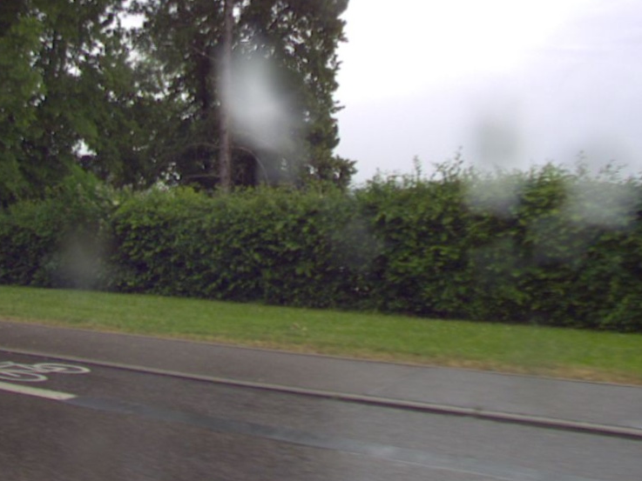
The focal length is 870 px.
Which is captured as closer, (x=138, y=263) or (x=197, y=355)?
(x=197, y=355)

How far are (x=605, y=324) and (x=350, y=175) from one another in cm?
2349

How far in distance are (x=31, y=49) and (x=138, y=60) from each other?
10732 mm

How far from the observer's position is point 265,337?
11708 millimetres

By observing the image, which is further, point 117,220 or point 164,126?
point 164,126

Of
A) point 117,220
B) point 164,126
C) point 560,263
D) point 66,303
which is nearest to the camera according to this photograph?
point 560,263

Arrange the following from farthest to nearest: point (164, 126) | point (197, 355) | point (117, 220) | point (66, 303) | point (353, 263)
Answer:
point (164, 126) → point (117, 220) → point (66, 303) → point (353, 263) → point (197, 355)

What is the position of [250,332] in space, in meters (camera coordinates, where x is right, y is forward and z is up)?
(-1.00, 12.17, -1.26)

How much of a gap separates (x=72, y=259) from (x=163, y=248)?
8.79 ft

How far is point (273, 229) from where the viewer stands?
16.6 metres

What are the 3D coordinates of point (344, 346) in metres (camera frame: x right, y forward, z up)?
(0.26, 10.79, -1.25)

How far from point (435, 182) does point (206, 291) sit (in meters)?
5.12

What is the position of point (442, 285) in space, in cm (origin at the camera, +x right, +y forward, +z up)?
(192, 1479, -72)

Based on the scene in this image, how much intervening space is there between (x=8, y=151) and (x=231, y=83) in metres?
14.4

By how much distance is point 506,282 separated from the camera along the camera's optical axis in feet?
47.1

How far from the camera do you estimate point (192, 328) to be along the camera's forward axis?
13.0 meters

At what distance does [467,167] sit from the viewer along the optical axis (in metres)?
14.9

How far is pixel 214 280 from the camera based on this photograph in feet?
56.0

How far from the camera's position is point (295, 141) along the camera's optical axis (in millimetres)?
35022

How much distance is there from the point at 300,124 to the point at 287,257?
19.6m

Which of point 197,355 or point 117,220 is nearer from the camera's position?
point 197,355

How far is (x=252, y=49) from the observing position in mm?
35159

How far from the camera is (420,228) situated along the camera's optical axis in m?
14.9
